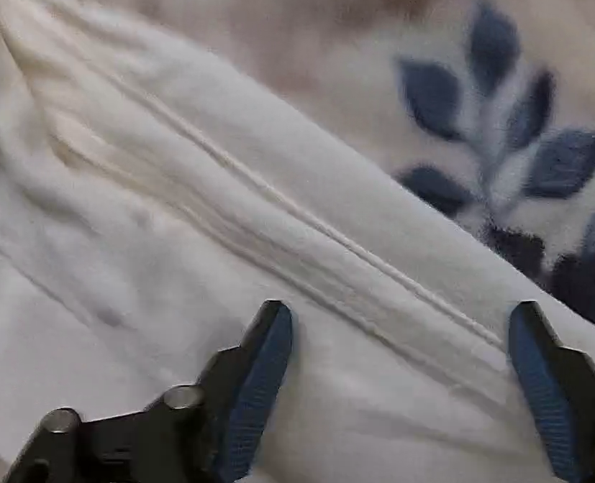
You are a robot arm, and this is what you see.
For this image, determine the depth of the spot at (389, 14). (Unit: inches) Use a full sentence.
Along the camera's viewing axis, the spot at (389, 14) is 4.5 inches out.
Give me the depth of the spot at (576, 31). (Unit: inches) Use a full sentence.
The distance between the lens and the spot at (576, 31) is 4.1 inches.
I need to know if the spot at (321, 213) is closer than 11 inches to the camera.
yep
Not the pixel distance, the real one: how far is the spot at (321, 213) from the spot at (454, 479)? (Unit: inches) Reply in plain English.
Straight-line distance, the spot at (321, 213) to the spot at (454, 479): 3.5 inches.
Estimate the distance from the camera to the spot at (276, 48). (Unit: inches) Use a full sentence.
In camera coordinates, the spot at (276, 48) has a depth of 4.8 inches.
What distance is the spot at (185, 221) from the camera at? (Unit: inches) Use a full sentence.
The camera depth at the spot at (185, 221) is 4.8 inches.
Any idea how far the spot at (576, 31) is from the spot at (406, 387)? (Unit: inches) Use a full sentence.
The spot at (406, 387) lies at a distance from the spot at (576, 31) of about 4.6 inches.
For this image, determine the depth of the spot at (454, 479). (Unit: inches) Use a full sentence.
From where the picture was taken, the spot at (454, 479) is about 4.6 inches away.
